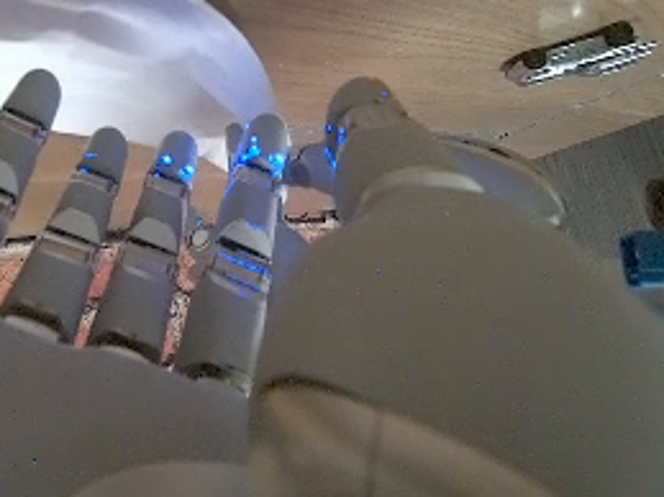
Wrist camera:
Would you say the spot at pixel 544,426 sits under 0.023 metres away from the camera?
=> Nope.
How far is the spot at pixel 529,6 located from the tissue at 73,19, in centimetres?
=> About 23.4 centimetres.
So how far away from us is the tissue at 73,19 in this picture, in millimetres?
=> About 174 millimetres.
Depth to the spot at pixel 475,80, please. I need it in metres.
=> About 0.416 metres.
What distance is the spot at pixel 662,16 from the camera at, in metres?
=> About 0.400 metres.
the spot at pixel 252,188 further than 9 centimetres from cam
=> Yep.
